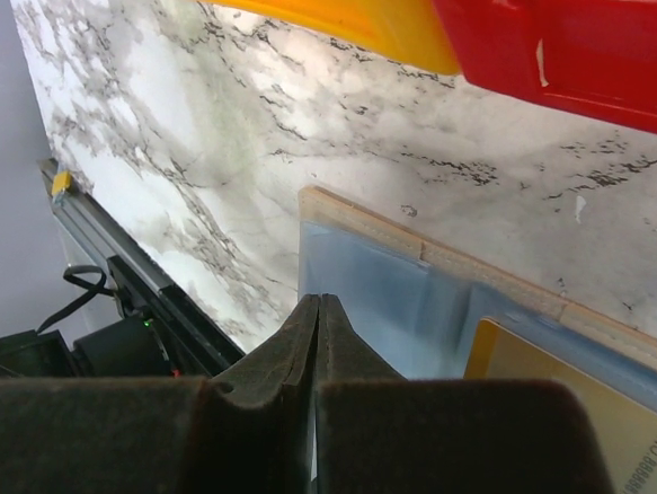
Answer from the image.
how far apart the spot at (156, 284) and the spot at (195, 36)
Use mm.
=> 209 millimetres
how far apart the spot at (232, 0) and the spot at (333, 254)
Use mm.
=> 94 millimetres
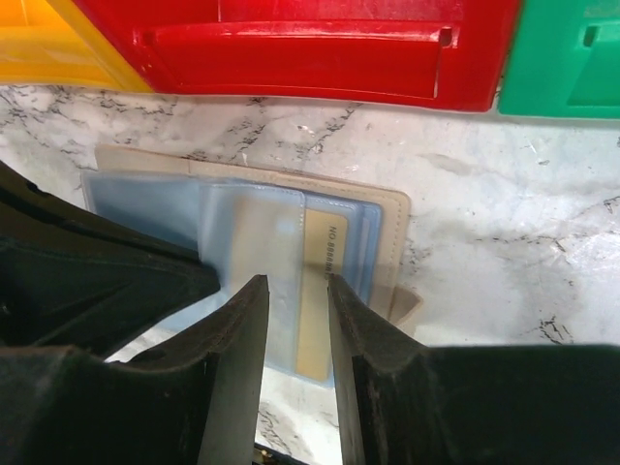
how far apart the spot at (517, 235) and the spot at (290, 149)
Use mm.
=> 98 millimetres
how far apart the spot at (280, 406) and the spot at (3, 237)
Use mm.
=> 159 millimetres
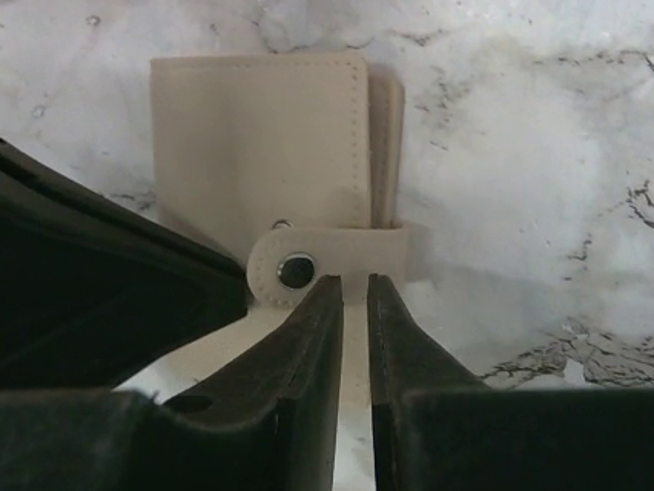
how far apart the spot at (456, 315) and the spot at (627, 95)
Use mm.
=> 77 millimetres
how far apart the spot at (601, 307) and the spot at (108, 313)
Use mm.
=> 129 millimetres
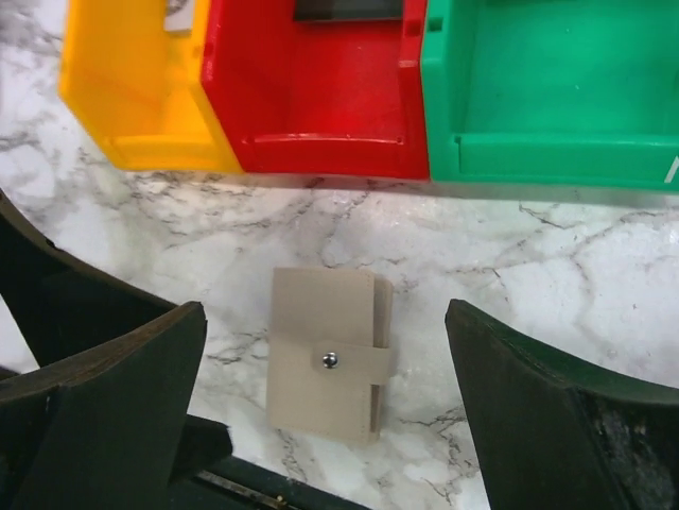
how far apart the spot at (422, 279) and the spot at (232, 142)
Use mm.
=> 141 millimetres
how far apart the spot at (524, 46) and the spot at (241, 270)
Use mm.
=> 229 millimetres
